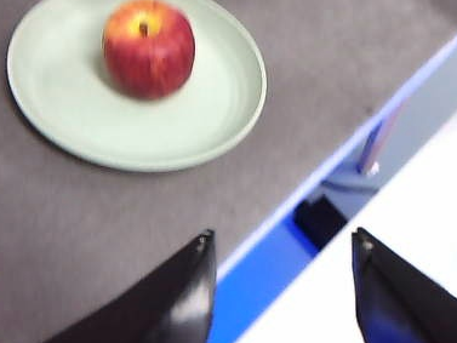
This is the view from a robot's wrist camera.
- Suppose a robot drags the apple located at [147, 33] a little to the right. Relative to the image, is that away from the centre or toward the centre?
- toward the centre
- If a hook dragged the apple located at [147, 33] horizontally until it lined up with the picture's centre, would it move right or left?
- right
